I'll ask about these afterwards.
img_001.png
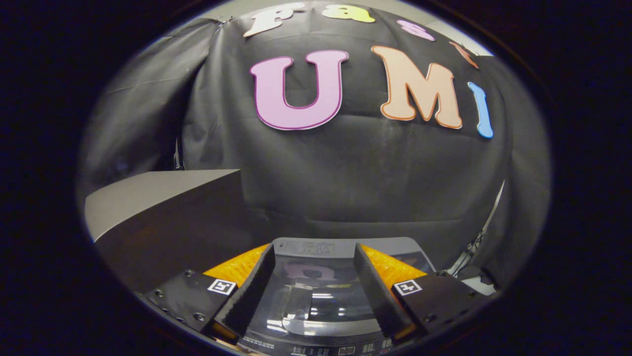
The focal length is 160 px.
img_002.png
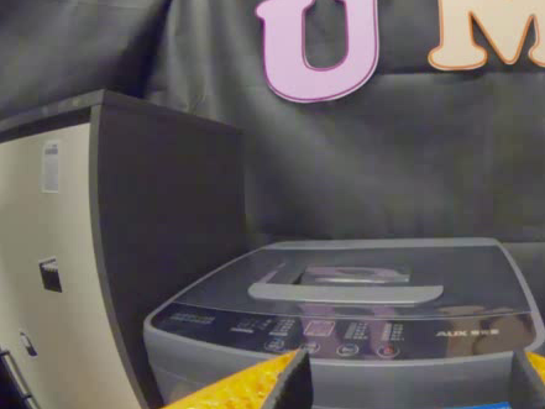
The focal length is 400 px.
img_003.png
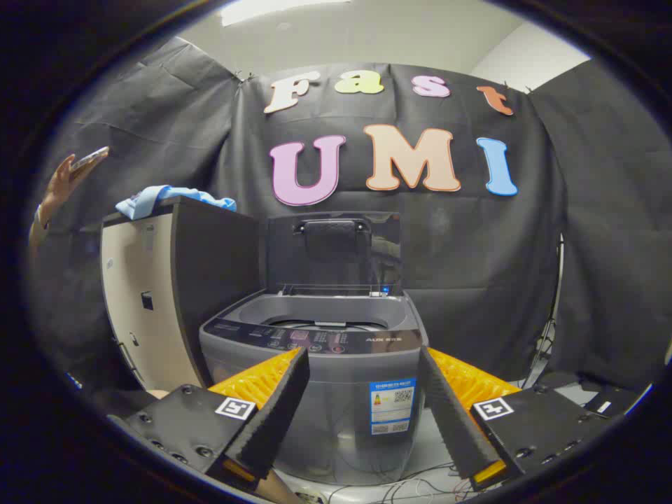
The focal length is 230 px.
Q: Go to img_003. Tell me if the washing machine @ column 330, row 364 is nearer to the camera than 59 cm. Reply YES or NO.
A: YES
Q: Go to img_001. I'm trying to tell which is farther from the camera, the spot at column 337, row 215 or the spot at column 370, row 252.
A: The spot at column 337, row 215 is more distant.
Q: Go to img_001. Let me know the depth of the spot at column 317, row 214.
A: Roughly 51.8 cm from the viewpoint.
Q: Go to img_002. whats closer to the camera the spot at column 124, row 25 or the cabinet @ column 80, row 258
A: The cabinet @ column 80, row 258, I think.
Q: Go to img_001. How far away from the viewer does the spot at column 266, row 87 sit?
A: Maybe 38.4 cm.
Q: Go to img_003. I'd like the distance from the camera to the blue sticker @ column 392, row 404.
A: Roughly 28.0 cm from the viewpoint.
